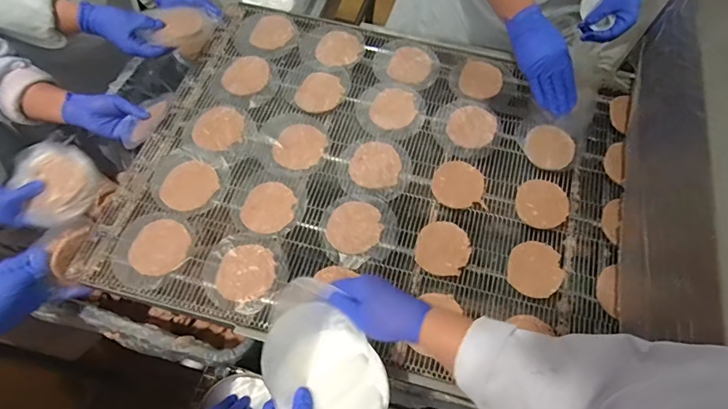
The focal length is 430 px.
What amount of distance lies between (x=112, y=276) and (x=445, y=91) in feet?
2.031

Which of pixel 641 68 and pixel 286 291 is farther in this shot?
pixel 641 68

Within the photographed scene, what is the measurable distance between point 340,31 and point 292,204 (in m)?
0.382

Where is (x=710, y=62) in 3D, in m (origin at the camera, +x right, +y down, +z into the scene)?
(0.426, -0.174, 0.522)

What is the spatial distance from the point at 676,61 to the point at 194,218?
0.735m

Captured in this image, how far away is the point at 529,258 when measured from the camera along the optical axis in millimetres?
639

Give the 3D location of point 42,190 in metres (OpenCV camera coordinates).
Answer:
(-0.513, -0.021, 0.732)

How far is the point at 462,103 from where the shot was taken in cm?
78.8

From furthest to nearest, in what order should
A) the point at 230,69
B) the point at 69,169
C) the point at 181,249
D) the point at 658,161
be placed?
the point at 230,69, the point at 69,169, the point at 181,249, the point at 658,161

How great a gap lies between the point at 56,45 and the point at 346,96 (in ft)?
1.748

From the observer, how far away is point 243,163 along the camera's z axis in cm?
73.8

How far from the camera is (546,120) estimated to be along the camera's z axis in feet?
2.488

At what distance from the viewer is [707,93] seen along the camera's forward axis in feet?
1.660

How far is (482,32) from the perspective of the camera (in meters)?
0.958

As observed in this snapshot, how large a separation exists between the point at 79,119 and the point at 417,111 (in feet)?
1.965

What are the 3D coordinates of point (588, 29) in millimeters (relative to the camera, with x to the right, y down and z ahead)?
(397, -307, 763)

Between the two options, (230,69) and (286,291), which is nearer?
(286,291)

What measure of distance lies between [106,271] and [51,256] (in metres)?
0.090

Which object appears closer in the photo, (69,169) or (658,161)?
(658,161)

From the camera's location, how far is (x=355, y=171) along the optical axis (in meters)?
0.726

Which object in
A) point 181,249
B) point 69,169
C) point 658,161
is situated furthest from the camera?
point 69,169

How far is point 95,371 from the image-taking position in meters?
1.294

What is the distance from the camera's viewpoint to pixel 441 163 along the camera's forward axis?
732mm
